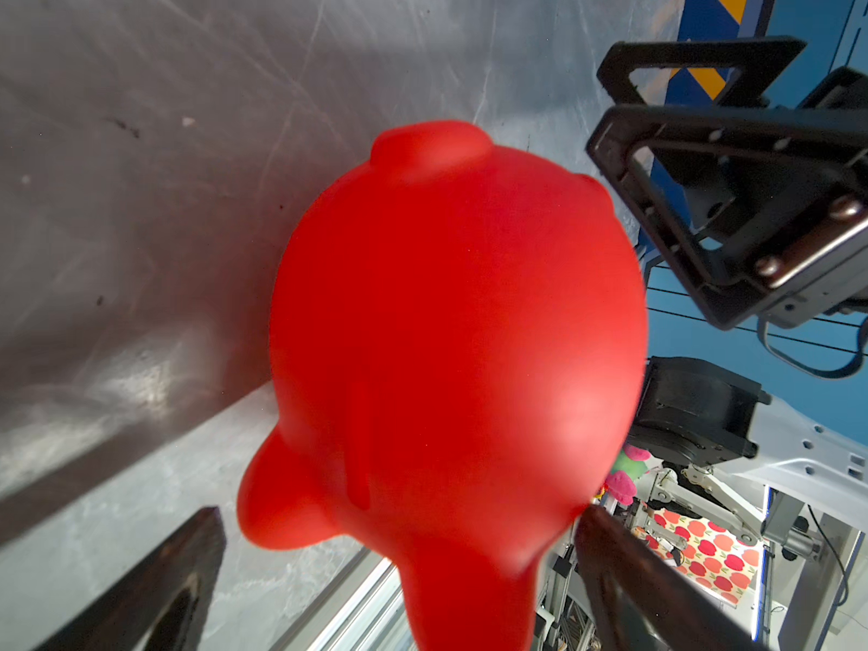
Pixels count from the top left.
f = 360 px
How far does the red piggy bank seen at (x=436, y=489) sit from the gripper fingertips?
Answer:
I'd put it at 1.1 inches.
